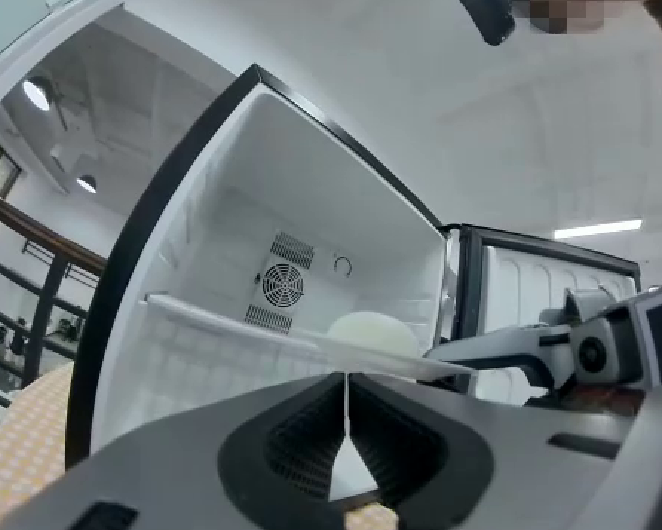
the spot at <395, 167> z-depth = 2.003 m
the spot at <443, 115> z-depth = 2.243 m
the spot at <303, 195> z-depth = 0.357 m
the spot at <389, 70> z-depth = 1.968 m
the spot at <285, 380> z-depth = 0.393 m
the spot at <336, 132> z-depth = 0.251 m
